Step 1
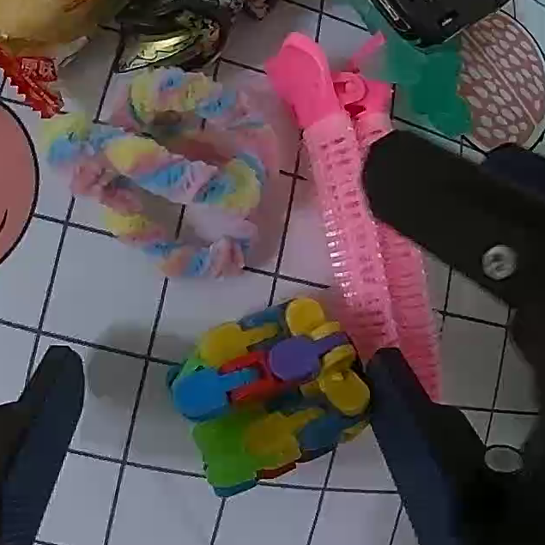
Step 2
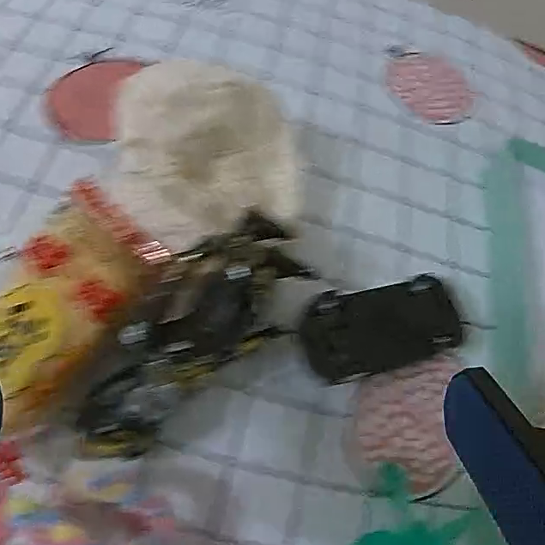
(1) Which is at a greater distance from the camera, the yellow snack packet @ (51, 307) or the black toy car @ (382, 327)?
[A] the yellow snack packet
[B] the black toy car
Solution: [B] the black toy car
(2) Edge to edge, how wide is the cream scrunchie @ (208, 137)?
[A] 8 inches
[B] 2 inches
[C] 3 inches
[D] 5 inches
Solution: [C] 3 inches
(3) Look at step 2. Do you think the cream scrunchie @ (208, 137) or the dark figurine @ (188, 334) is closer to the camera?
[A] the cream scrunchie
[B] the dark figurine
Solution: [B] the dark figurine
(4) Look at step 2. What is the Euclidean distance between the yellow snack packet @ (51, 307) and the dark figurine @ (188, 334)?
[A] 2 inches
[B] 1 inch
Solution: [A] 2 inches
